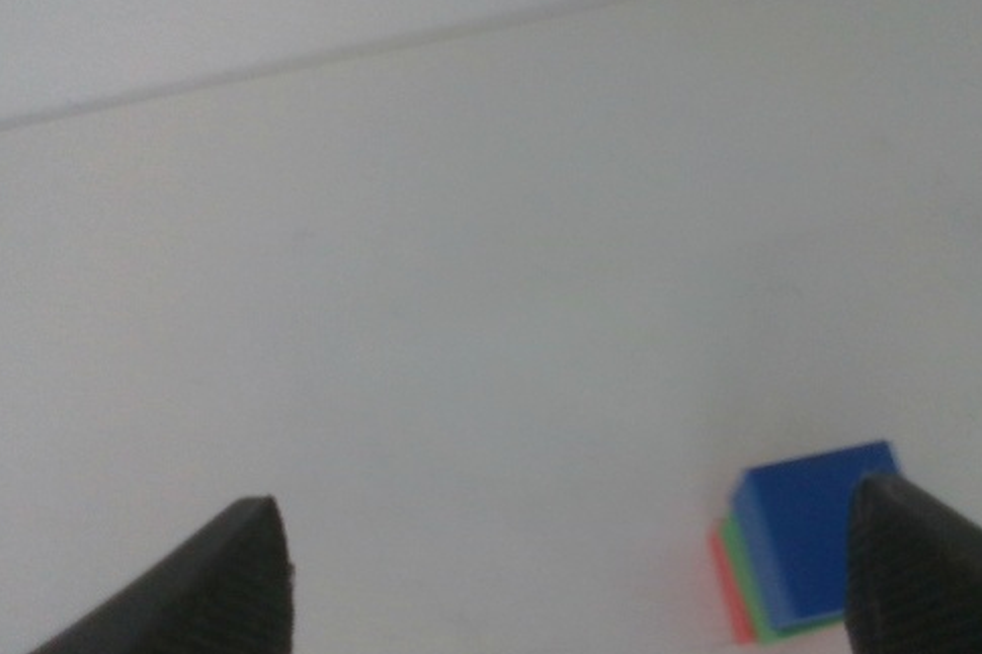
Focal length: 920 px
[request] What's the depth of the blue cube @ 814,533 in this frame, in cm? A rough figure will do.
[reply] About 31 cm from the camera.
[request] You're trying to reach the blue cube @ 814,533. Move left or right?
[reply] Easy: right.
